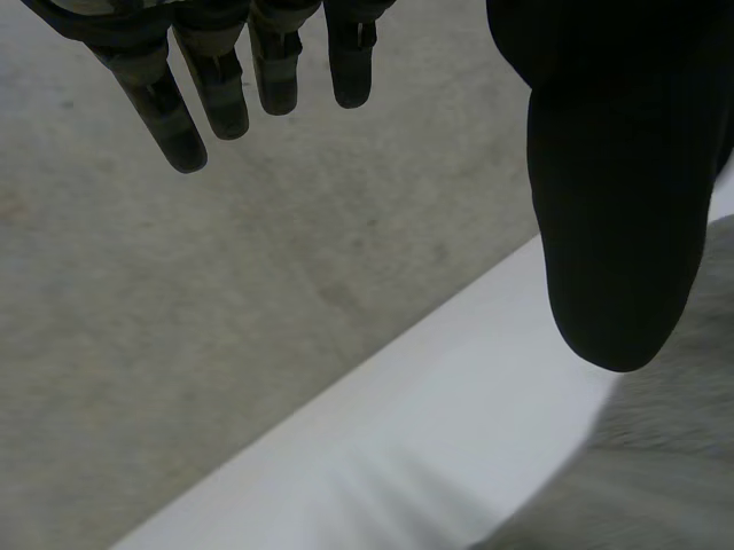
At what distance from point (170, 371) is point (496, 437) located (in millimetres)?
424

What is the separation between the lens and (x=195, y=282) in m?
0.59

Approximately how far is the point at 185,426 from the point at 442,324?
36.6 centimetres

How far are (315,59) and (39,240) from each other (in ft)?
1.44

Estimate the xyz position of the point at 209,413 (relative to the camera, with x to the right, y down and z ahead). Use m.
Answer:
(-0.208, 0.177, 0.589)

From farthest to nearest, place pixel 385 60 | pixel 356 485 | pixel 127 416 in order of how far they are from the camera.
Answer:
pixel 385 60
pixel 127 416
pixel 356 485

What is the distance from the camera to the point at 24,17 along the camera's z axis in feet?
1.76

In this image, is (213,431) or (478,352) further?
(213,431)

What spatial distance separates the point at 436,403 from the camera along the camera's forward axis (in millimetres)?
435

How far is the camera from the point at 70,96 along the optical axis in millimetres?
550

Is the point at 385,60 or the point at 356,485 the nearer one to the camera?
the point at 356,485

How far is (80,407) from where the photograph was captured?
0.54 meters

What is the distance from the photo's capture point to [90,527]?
21.14 inches

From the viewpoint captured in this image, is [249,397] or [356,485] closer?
[356,485]

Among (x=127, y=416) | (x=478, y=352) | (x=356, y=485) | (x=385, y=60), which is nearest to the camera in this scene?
(x=356, y=485)

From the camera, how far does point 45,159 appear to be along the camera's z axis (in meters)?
0.54

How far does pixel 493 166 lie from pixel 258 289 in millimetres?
440

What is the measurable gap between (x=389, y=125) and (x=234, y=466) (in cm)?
53.3

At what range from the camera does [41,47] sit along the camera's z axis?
0.54 meters

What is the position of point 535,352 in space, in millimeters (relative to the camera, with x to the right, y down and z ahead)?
(152, 67, 410)

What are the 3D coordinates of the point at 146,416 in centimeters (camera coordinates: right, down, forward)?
(-27.9, 17.4, 56.3)

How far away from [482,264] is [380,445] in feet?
1.34

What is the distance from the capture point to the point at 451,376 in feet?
1.54
